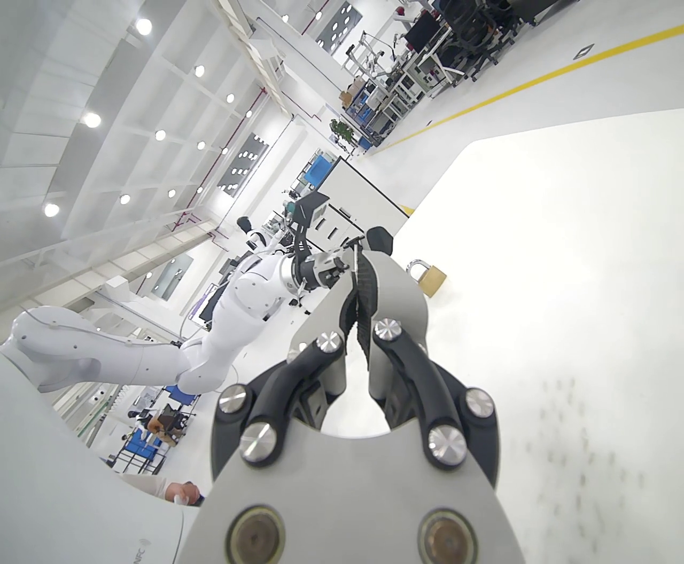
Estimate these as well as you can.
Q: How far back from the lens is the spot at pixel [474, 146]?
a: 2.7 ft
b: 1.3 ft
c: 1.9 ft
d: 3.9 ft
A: c
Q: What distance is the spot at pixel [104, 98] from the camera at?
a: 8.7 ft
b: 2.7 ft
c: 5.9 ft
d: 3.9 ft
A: a
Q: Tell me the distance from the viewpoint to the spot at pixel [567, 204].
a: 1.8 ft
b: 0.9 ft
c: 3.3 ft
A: b
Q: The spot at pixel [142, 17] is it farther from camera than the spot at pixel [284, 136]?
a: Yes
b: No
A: b
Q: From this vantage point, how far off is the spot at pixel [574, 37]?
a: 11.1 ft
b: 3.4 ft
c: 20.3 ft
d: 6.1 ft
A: d
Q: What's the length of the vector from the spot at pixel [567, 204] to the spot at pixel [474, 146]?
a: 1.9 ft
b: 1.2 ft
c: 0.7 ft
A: b
